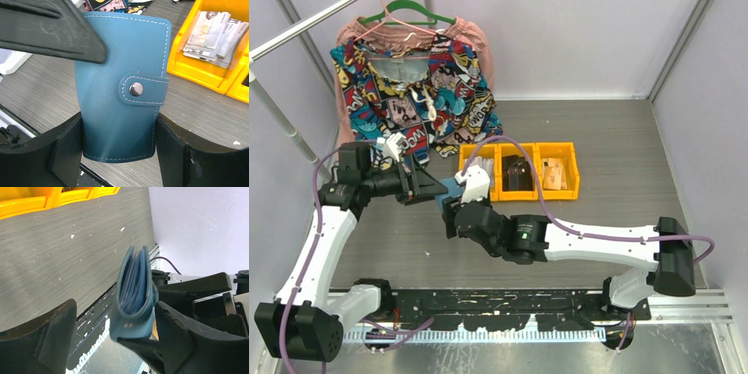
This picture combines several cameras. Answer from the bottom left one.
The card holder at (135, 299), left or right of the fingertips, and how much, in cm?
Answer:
Roughly 1.7 cm right for the card holder at (135, 299).
